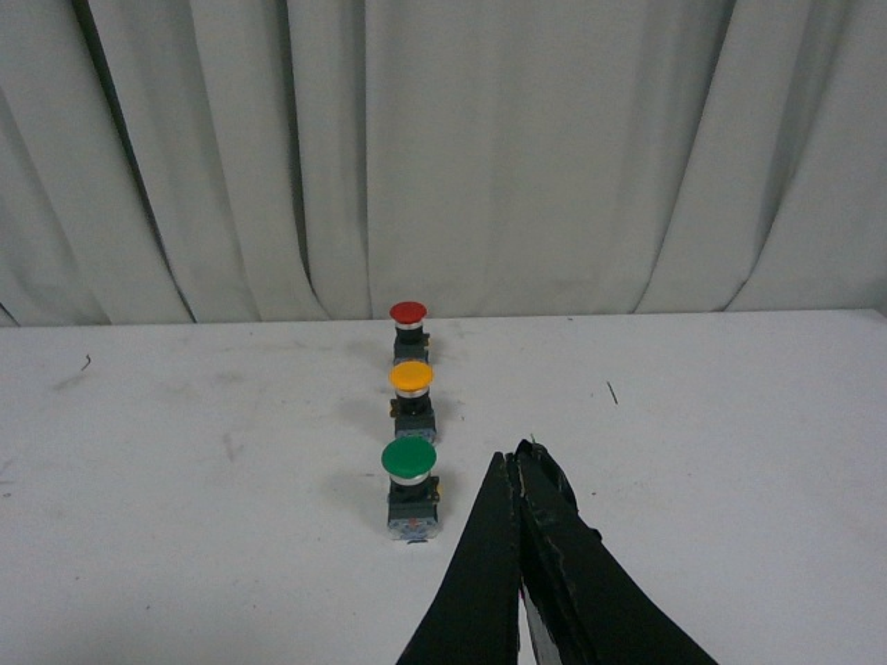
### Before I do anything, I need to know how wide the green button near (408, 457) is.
3.8 centimeters

